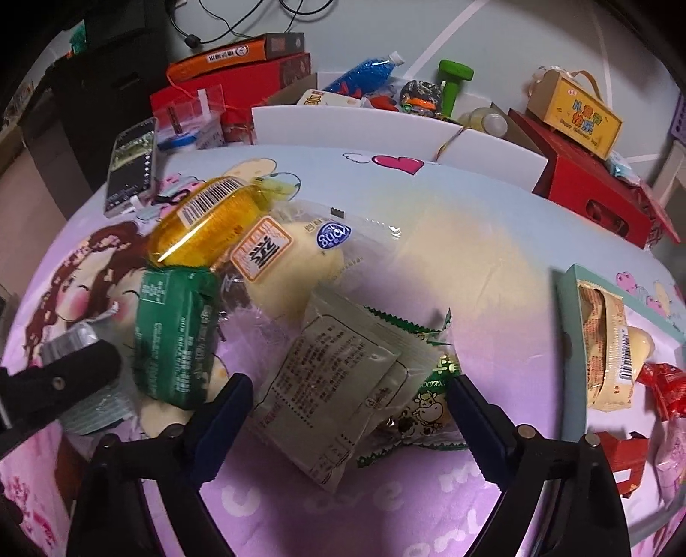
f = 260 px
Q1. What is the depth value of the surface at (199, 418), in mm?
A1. Depth: 72 mm.

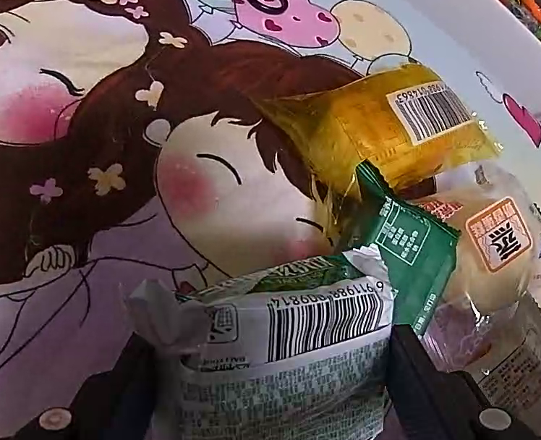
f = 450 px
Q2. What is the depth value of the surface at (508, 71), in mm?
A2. Depth: 347 mm.

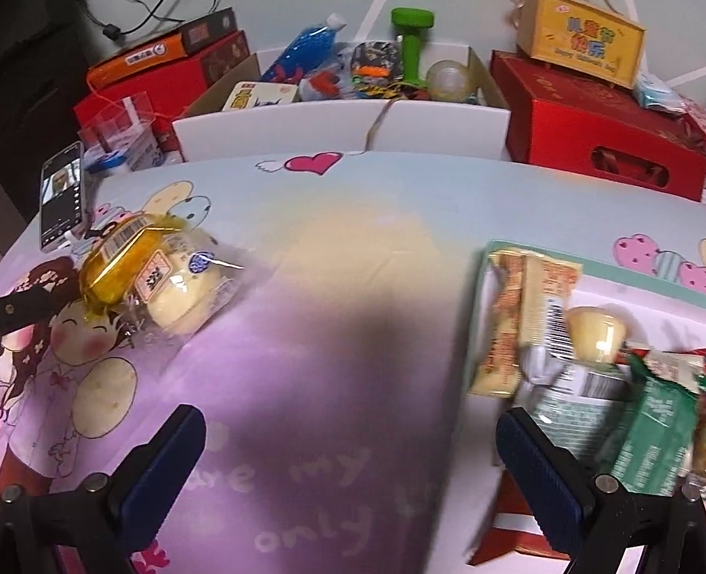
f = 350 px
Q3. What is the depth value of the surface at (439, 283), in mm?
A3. Depth: 236 mm.

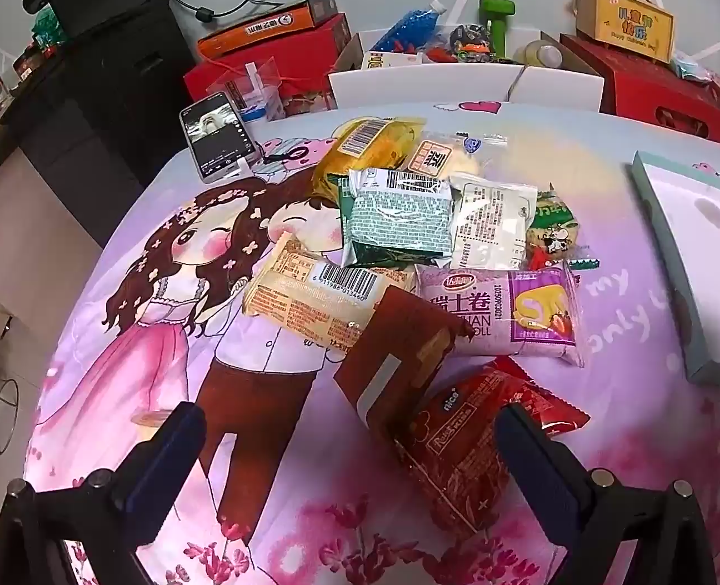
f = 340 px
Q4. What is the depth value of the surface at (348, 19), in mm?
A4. Depth: 570 mm.

